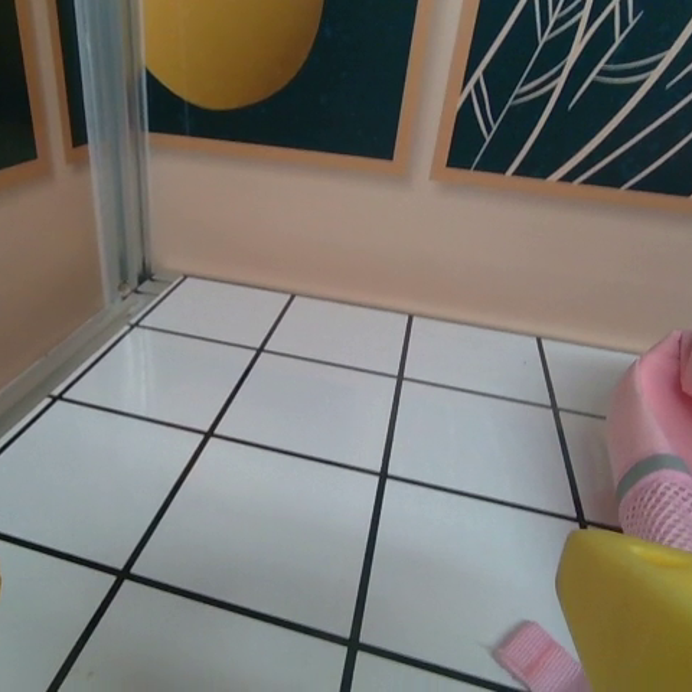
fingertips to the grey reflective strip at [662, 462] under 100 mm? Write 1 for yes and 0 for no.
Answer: 0
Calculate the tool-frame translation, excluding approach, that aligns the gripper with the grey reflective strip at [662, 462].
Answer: right 161 mm, down 74 mm
